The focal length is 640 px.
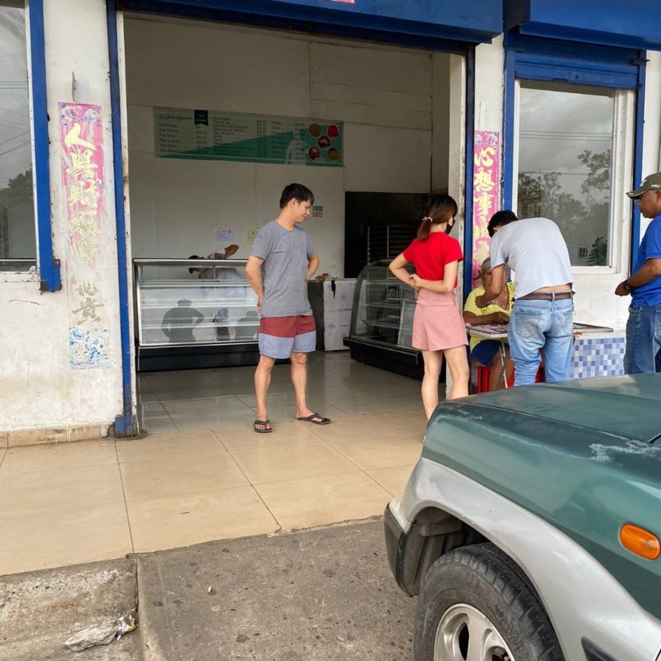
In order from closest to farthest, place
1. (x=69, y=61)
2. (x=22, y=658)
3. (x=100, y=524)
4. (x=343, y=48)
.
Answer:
(x=22, y=658) → (x=100, y=524) → (x=69, y=61) → (x=343, y=48)

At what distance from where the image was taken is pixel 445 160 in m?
11.1

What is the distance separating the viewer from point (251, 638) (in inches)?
96.2

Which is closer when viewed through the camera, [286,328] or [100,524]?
[100,524]

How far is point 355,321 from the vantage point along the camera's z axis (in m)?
8.77

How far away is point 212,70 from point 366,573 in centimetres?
864

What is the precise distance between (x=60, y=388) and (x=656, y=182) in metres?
4.49

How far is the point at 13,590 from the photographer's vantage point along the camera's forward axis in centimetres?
273

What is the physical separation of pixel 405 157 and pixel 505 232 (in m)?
7.15

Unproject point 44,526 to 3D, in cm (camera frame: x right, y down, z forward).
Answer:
(-149, 102, 332)

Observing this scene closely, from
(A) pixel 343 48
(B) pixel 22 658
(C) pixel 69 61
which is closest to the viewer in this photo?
(B) pixel 22 658

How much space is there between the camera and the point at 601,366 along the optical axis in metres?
5.13

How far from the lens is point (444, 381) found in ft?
23.4

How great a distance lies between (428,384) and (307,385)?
2546 millimetres

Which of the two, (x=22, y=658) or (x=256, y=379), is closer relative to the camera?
(x=22, y=658)

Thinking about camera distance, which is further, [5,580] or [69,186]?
[69,186]

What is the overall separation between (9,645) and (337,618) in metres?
1.29

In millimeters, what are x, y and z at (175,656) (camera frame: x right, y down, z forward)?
(-565, 1192, 2332)

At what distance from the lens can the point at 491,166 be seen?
5559 millimetres

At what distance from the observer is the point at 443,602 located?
1.79 meters

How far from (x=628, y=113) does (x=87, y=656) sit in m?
6.20

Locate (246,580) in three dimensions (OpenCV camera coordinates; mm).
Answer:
(-371, 1106, 2816)

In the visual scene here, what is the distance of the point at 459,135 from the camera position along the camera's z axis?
18.1 feet
